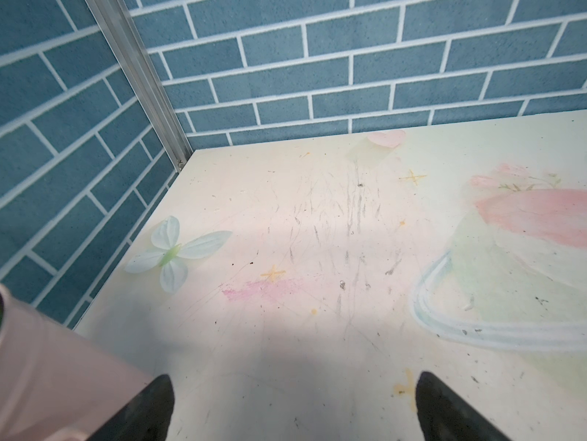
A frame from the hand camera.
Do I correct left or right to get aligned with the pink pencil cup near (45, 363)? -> Left.
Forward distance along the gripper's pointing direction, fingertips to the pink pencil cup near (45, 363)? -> 0.8 centimetres.
